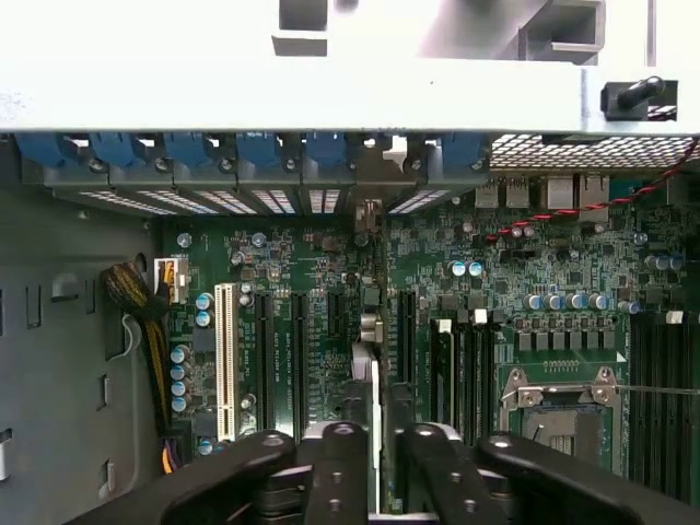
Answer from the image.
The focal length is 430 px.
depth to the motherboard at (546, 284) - 25.6 centimeters
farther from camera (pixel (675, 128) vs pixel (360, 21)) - pixel (360, 21)
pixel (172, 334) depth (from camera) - 24.3 centimeters
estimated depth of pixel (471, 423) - 25.3 centimeters
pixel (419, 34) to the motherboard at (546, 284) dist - 17.2 centimeters
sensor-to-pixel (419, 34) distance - 26.5 centimeters
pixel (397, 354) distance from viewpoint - 25.0 centimeters
